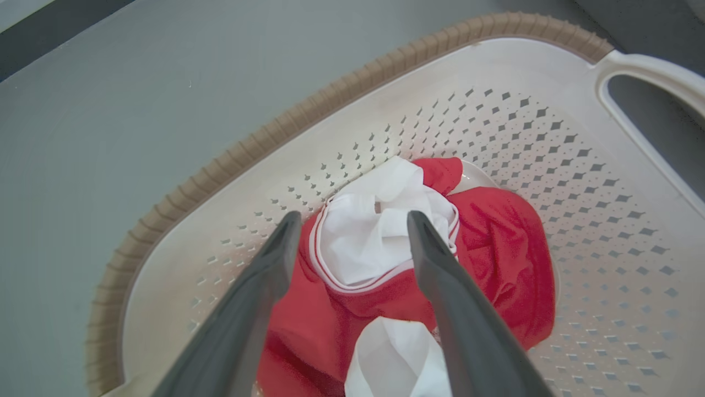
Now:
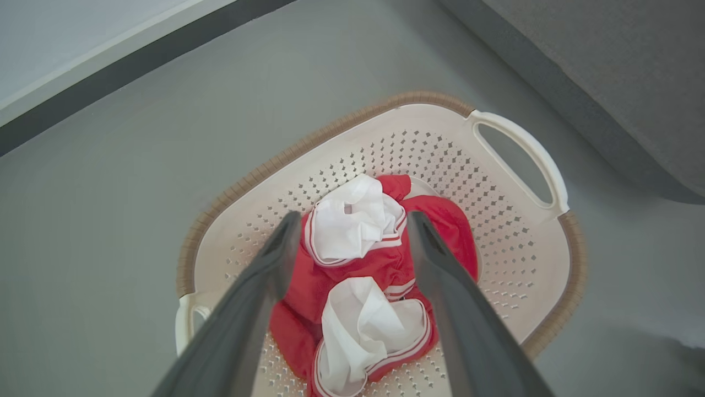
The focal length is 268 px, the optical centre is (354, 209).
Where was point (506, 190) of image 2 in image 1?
[640, 188]
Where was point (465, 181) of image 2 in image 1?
[553, 168]
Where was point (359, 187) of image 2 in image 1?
[396, 177]
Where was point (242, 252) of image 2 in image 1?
[218, 282]
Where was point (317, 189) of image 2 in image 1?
[332, 181]
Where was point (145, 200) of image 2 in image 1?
[94, 192]
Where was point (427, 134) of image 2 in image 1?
[505, 96]
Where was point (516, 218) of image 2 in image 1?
[646, 231]
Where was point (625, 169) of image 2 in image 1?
out of view
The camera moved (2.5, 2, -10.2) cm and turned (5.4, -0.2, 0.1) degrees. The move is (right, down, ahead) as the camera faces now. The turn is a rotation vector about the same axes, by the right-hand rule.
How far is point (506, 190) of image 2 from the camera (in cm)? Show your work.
Match in image 1: (640, 188)
Lens distortion: too large to triangulate
Depth by eye ≈ 25.8 cm
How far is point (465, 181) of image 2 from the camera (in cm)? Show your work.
Match in image 1: (553, 168)
Lens distortion: small
With the camera's turn undone = (553, 168) rotated by (-5.4, 0.2, -0.1) degrees = (552, 193)
Parallax in x = 552 − 465 = 87 px
Pixels from centre = 552 − 354 = 198 px
Depth = (focal length × move right − pixels from centre × move ahead) / parallax = (268 × 2.5 − 198 × (-10.2)) / 87 = (670 − (-2019.6)) / 87 = 2689.6 / 87 = 30.9 cm
